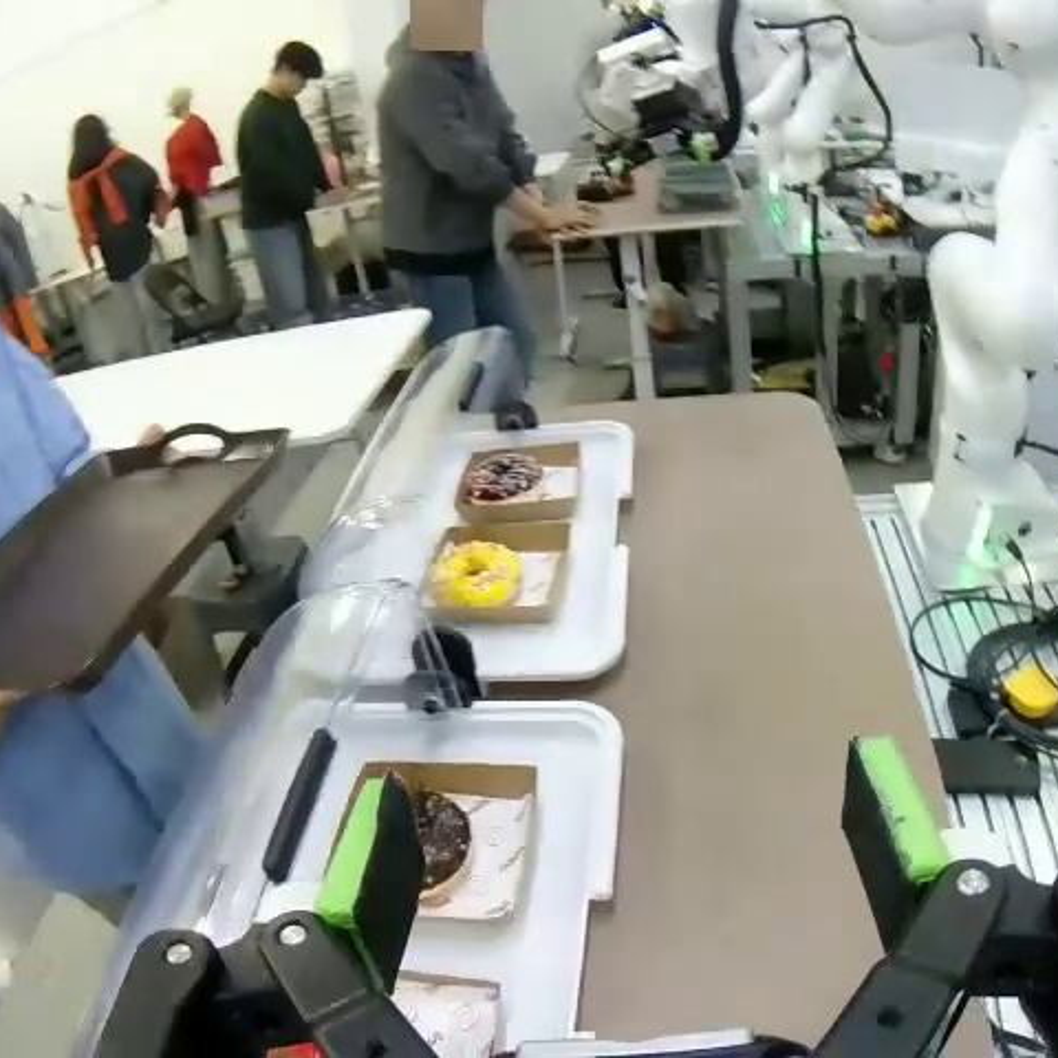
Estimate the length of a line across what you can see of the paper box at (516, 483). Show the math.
Actual size ≈ 14.5 cm
Edge pixels: (456, 486), (579, 481)
Apparent size = √((579 - 456)² + (486 - 481)²) = 123 px
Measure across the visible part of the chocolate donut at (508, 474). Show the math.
Actual size ≈ 9.1 cm
Edge pixels: (466, 489), (539, 465)
Apparent size = √((539 - 466)² + (489 - 465)²) = 77 px
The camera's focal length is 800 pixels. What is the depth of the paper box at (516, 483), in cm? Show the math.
Distance from the camera = focal length × actual size / apparent size = 800 × 14.5 / 123 = 94.3 cm
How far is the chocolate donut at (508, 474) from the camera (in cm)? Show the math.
Distance from the camera = focal length × actual size / apparent size = 800 × 9.1 / 77 = 94.5 cm
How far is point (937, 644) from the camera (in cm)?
85.4
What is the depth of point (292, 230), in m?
2.841
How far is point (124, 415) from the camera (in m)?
1.428
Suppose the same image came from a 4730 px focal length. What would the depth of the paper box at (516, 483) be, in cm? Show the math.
Distance from the camera = focal length × actual size / apparent size = 4730 × 14.5 / 123 = 557.6 cm
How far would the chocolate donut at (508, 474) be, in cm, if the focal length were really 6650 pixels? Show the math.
Distance from the camera = focal length × actual size / apparent size = 6650 × 9.1 / 77 = 785.9 cm
